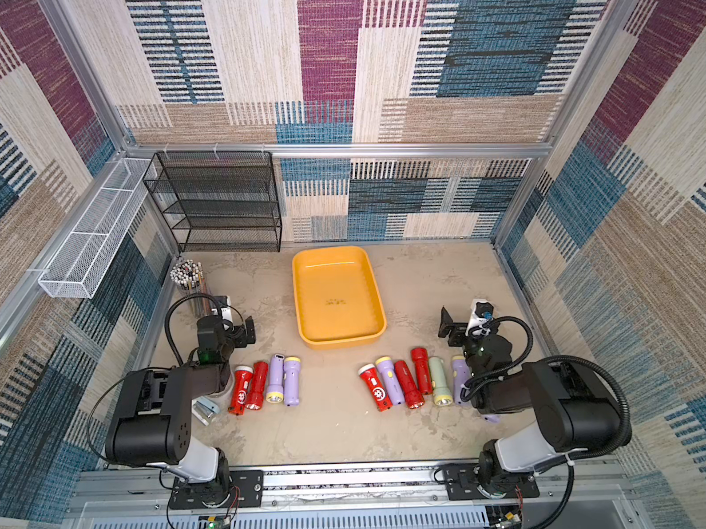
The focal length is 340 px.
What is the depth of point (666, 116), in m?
0.639
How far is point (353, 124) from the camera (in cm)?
92.0
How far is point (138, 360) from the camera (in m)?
1.005
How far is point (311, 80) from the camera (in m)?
0.827
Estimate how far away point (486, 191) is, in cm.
110.7
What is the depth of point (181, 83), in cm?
82.5
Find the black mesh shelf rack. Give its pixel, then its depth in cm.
(213, 202), 111.7 cm
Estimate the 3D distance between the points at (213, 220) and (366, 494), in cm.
93.7
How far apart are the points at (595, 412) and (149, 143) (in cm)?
114.1
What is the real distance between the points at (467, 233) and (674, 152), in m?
0.638
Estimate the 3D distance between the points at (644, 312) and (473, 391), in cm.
38.5
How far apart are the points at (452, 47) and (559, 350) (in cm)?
84.9
